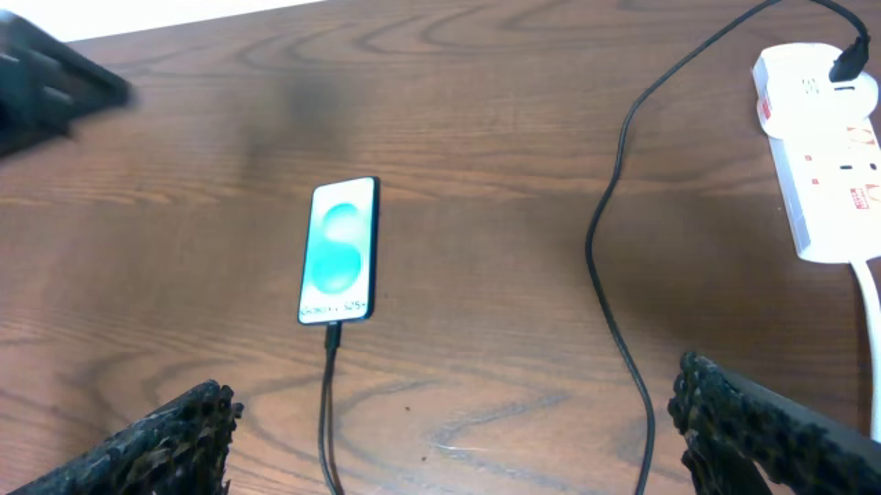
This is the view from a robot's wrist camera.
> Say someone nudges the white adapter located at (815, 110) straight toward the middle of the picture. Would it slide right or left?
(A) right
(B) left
B
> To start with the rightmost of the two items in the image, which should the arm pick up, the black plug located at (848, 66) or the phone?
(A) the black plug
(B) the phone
A
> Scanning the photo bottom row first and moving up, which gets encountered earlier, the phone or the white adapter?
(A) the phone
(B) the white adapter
A
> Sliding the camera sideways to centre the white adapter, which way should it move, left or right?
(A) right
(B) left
A
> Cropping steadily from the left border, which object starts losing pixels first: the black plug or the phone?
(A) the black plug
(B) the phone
B
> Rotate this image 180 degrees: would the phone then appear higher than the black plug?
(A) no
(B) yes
B
